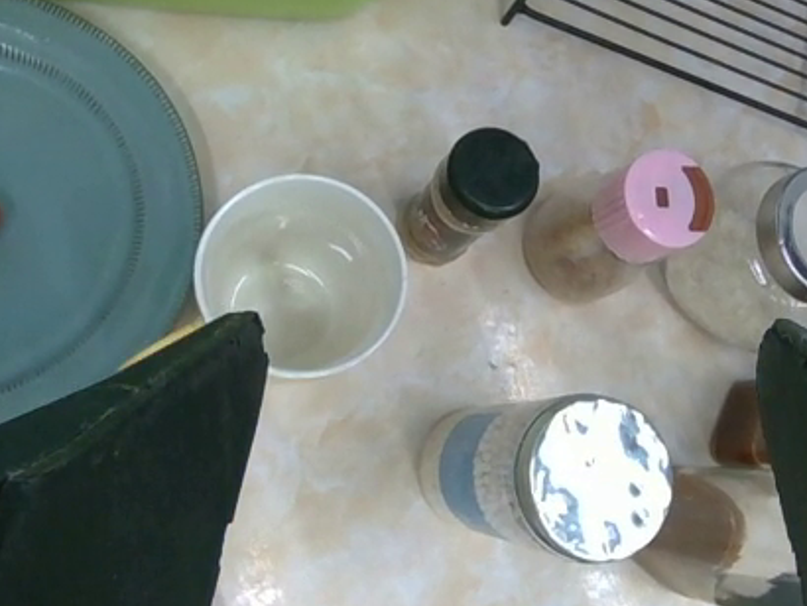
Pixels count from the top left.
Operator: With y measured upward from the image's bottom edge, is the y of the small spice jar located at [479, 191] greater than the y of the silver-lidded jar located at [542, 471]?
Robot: yes
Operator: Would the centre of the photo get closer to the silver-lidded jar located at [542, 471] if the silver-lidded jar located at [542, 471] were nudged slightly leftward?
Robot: yes
